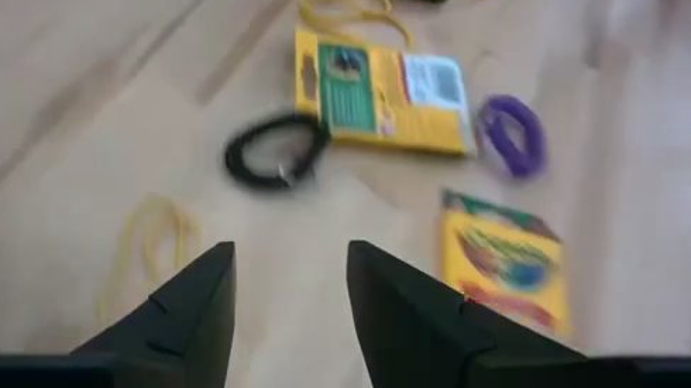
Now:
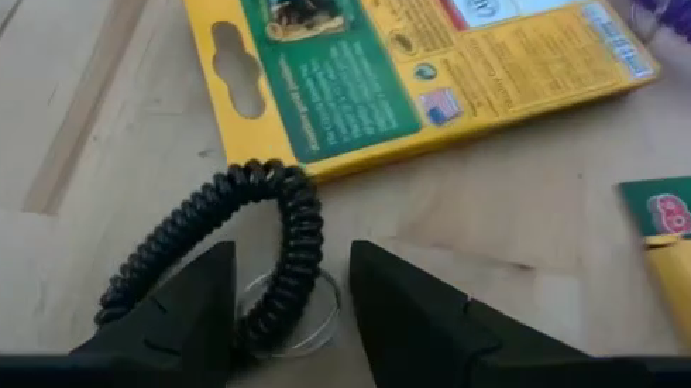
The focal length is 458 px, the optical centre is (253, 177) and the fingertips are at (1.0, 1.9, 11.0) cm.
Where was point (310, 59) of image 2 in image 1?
[340, 87]
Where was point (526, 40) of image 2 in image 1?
[431, 117]
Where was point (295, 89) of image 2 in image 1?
[330, 96]
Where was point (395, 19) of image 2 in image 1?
[382, 85]
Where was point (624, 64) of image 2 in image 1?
[465, 142]
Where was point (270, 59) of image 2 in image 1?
[323, 79]
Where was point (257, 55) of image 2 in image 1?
[318, 75]
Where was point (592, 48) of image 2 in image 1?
[456, 131]
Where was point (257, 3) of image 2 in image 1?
[325, 53]
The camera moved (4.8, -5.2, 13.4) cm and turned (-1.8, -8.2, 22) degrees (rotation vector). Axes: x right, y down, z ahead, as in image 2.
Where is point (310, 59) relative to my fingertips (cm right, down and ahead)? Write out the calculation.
Same point in image 1: (340, 87)
Lens distortion: small
Without the rotation = (340, 87) rotated by (1.8, 8.2, -22) degrees = (364, 29)
Parallax in x = 364 − 310 = 54 px
Pixels from centre = 364 − 253 = 111 px
Depth = (focal length × move right − pixels from centre × move ahead) / parallax = (458 × 4.8 − 111 × 13.4) / 54 = (2198.4 − 1487.4) / 54 = 711 / 54 = 13.2 cm
Right of the camera = (x − centre x) × depth / focal length = (310 − 253) × 13.2 / 458 = 1.6 cm
Down from the camera = (y − centre y) × depth / focal length = (59 − 177) × 13.2 / 458 = -3.4 cm
From the fingertips = (right, down, depth) − fingertips = (1.6, -3.4, 13.2) − (1.0, 1.9, 11.0) = (0.6, -5.3, 2.2) cm
Between the fingers? no
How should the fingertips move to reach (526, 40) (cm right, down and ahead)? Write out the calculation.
Same point in image 1: (431, 117)
Lens distortion: small
Without the rotation = (431, 117) rotated by (1.8, 8.2, -22) degrees = (469, 18)
Parallax in x = 469 − 526 = -57 px
Pixels from centre = 469 − 253 = 216 px
Depth = (focal length × move right − pixels from centre × move ahead) / parallax = (458 × 4.8 − 216 × 13.4) / (-57) = (2198.4 − 2894.4) / (-57) = -696 / (-57) = 12.2 cm
Right of the camera = (x − centre x) × depth / focal length = (526 − 253) × 12.2 / 458 = 7.3 cm
Down from the camera = (y − centre y) × depth / focal length = (40 − 177) × 12.2 / 458 = -3.6 cm
From the fingertips = (right, down, depth) − fingertips = (7.3, -3.6, 12.2) − (1.0, 1.9, 11.0) = (6.3, -5.5, 1.2) cm
Between the fingers? no
